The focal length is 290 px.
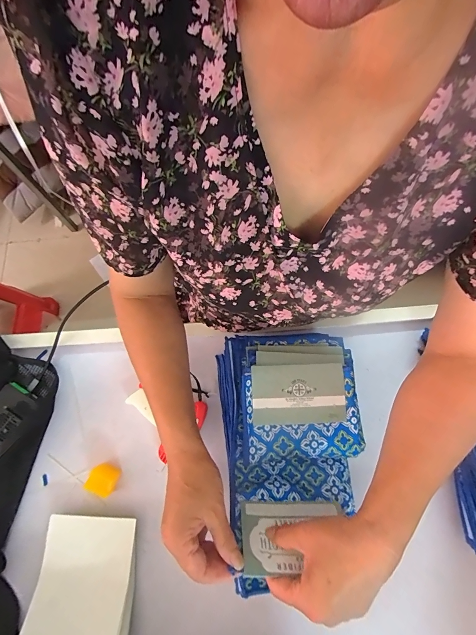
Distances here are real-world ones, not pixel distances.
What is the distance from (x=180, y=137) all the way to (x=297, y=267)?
13.8 cm

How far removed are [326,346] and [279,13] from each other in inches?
13.83

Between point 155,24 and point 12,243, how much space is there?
1.562 metres

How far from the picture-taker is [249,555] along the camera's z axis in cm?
28.6

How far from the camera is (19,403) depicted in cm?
43.5

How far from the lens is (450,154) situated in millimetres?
180

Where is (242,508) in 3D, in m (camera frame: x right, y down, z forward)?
(0.005, 0.220, 0.331)

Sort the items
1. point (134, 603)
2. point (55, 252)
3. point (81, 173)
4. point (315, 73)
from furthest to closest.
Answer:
point (55, 252)
point (134, 603)
point (81, 173)
point (315, 73)

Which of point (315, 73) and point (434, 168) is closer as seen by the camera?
point (315, 73)

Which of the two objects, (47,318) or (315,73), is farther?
(47,318)

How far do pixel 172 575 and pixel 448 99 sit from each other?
0.574 metres

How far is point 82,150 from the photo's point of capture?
184mm

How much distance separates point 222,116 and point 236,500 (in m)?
0.376

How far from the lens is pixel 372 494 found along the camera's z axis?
27.1 centimetres

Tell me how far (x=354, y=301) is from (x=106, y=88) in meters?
0.244

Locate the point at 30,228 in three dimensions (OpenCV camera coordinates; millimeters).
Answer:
(-966, -413, 1336)

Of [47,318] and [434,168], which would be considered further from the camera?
[47,318]

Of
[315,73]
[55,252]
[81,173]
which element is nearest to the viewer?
[315,73]

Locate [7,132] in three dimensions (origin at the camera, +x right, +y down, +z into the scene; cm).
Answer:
(-91.4, -73.5, 114.3)

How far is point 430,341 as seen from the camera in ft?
1.060

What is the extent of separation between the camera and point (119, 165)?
0.193 metres

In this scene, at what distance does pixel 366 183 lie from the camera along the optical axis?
0.198 m

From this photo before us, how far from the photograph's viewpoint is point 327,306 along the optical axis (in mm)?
281
